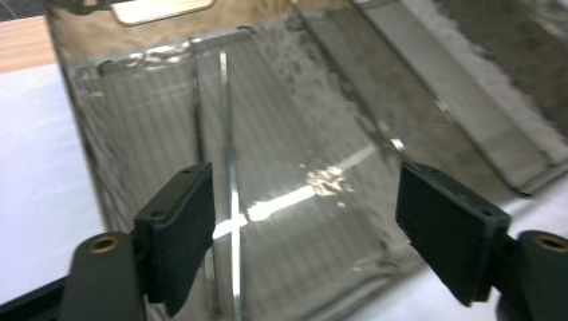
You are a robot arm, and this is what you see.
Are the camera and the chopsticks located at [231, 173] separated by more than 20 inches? no
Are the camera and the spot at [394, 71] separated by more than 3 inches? yes
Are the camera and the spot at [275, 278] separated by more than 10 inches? no
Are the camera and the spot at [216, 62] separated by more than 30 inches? no
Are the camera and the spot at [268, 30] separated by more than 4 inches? yes
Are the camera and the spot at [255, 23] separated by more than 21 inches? no
